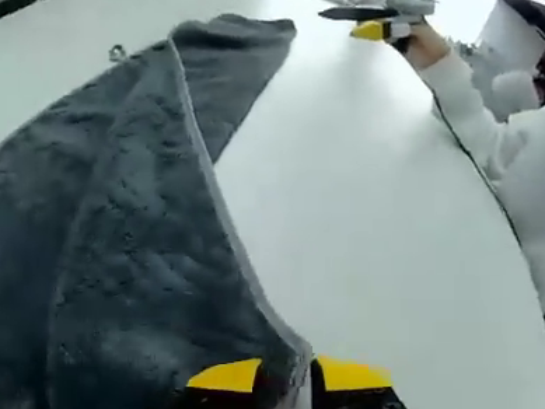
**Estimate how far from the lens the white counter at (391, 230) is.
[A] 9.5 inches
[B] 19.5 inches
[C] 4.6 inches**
[A] 9.5 inches

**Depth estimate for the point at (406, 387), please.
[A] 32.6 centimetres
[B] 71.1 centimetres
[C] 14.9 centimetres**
[C] 14.9 centimetres

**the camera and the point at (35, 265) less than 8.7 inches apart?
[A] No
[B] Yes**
[B] Yes

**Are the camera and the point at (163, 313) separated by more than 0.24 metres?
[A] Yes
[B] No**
[B] No

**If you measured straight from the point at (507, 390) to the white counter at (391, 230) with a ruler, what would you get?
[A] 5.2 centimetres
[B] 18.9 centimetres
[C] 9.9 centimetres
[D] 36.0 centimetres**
[B] 18.9 centimetres

